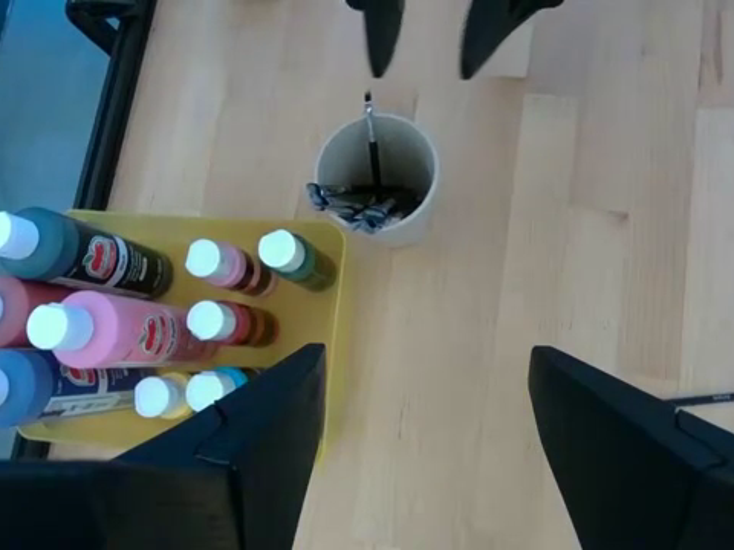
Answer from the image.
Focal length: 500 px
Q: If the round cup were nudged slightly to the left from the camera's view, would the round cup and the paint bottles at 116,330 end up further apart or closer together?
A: Closer together.
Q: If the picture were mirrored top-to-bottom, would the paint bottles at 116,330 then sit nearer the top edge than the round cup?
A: Yes.
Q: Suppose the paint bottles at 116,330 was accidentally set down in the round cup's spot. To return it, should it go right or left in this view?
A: Left.
